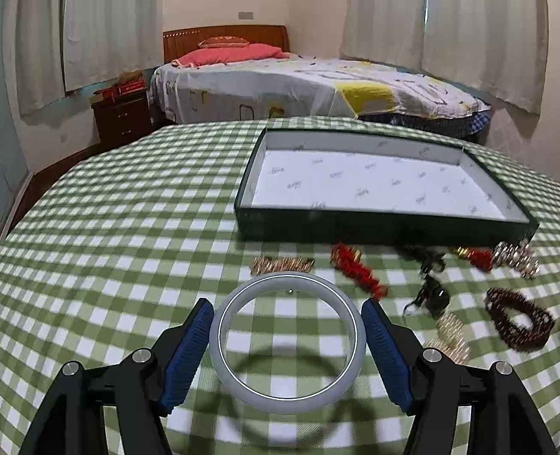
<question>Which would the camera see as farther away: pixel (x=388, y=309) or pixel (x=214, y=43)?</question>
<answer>Pixel (x=214, y=43)</answer>
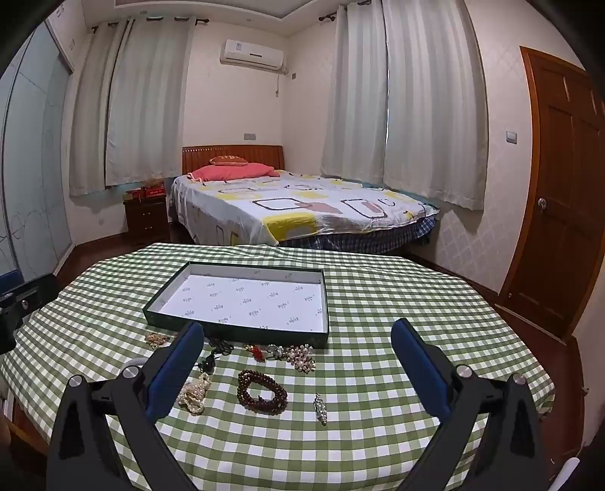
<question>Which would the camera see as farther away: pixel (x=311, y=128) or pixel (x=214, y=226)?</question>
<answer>Pixel (x=311, y=128)</answer>
